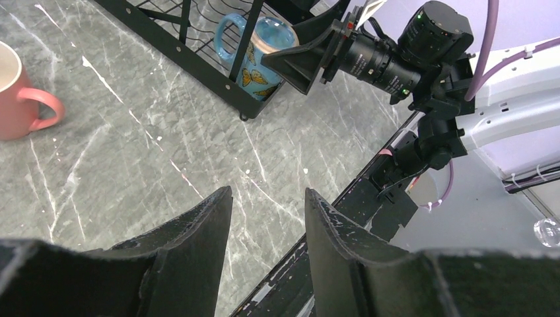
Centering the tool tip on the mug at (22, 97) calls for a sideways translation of 26.5 centimeters to the left.
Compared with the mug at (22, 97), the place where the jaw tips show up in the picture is lower.
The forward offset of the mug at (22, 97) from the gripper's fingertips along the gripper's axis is 15.4 centimeters.
